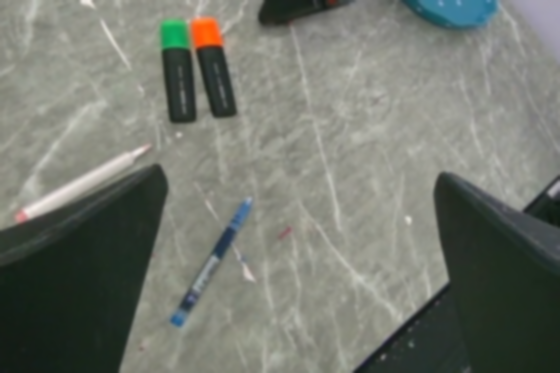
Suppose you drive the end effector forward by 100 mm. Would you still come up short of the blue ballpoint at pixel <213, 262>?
No.

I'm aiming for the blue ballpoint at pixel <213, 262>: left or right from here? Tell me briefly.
Hmm, left.

